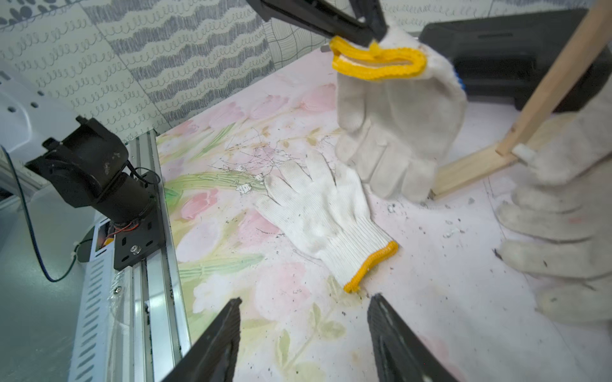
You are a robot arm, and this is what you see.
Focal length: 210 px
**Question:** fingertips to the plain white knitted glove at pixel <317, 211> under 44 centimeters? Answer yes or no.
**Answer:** Yes.

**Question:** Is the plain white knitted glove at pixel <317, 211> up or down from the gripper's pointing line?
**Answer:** Down.

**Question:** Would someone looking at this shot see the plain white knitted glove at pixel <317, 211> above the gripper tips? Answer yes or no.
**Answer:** Yes.

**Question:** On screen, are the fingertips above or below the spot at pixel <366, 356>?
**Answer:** Above.

